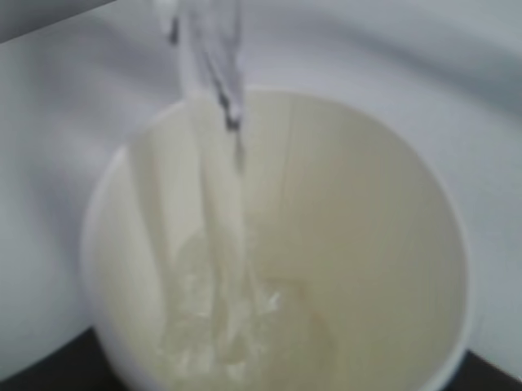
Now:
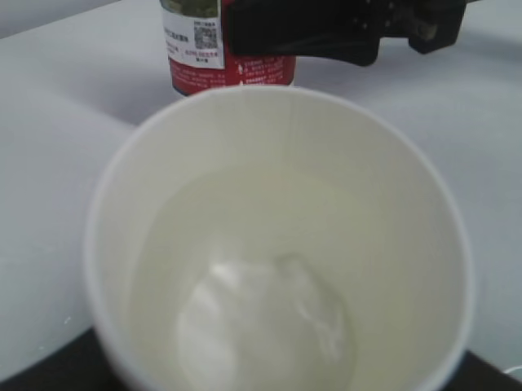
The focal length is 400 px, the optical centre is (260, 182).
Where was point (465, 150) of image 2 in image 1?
[487, 205]
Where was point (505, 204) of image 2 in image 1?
[509, 266]
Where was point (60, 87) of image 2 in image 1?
[144, 99]
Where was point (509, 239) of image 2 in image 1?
[504, 300]
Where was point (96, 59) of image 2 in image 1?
[171, 67]
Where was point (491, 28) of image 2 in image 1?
out of view
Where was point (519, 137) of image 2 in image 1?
out of view
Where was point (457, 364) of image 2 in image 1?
on the gripper
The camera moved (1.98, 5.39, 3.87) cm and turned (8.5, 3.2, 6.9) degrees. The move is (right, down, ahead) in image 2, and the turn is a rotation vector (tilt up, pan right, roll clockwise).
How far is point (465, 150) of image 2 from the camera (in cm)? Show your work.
In image 1: (487, 205)
Lens distortion: small
Corrected for the turn = (487, 205) rotated by (-8.5, -3.2, -6.9) degrees = (466, 238)
Shift in y = 238 - 150 = 88 px
Pixels from centre = 238 - 182 = 56 px
Depth = (focal length × move down - pixels from centre × move ahead) / shift = (400 × 5.39 - 56 × 3.87) / 88 = (2156 - 216.72) / 88 = 1939.28 / 88 = 22.0 cm
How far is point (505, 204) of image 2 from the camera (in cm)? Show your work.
In image 1: (509, 266)
Lens distortion: small
Corrected for the turn = (509, 266) rotated by (-8.5, -3.2, -6.9) degrees = (499, 296)
Shift in y = 296 - 204 = 92 px
Pixels from centre = 296 - 182 = 114 px
Depth = (focal length × move down - pixels from centre × move ahead) / shift = (400 × 5.39 - 114 × 3.87) / 92 = (2156 - 441.18) / 92 = 1714.82 / 92 = 18.6 cm
